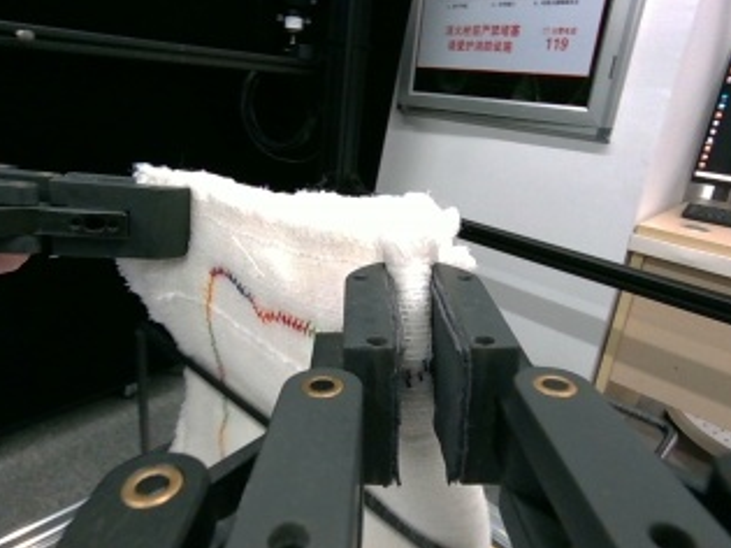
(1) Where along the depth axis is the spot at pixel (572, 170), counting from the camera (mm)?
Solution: 1229 mm
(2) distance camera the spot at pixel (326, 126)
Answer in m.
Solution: 1.330 m
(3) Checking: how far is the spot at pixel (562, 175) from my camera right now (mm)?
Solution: 1248 mm
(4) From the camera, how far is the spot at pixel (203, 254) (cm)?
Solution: 16.9 cm
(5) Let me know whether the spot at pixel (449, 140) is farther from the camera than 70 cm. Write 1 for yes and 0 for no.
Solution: 1
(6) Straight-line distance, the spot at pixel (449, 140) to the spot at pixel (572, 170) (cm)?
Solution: 36.1 cm
